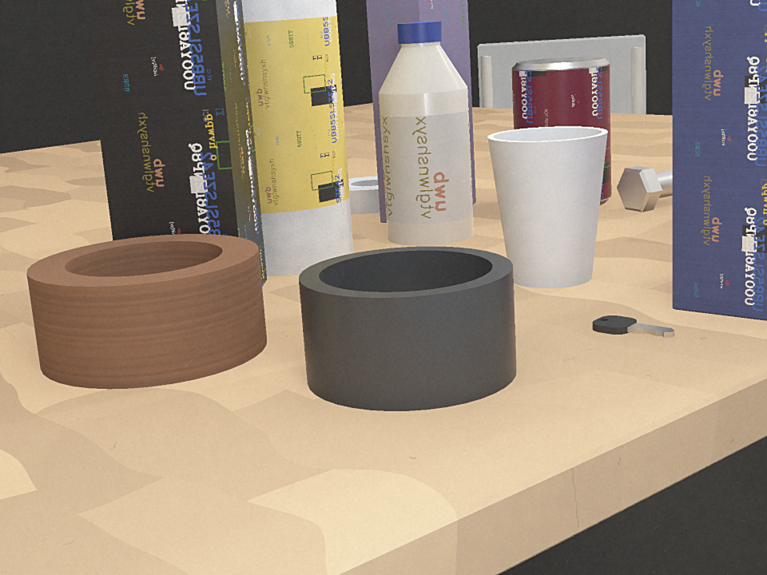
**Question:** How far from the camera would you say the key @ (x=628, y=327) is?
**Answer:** 54.1 centimetres

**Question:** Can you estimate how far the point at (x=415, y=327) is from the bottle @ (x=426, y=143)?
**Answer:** 31.6 centimetres

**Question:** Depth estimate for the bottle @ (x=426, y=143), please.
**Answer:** 74.4 centimetres

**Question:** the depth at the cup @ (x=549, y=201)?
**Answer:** 61.4 centimetres

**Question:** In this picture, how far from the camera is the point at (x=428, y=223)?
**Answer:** 75.8 centimetres

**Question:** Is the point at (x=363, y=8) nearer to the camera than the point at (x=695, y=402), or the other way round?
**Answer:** The point at (x=695, y=402)

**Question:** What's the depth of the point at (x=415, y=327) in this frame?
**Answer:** 44.9 centimetres

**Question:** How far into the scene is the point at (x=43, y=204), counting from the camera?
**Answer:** 103.7 centimetres

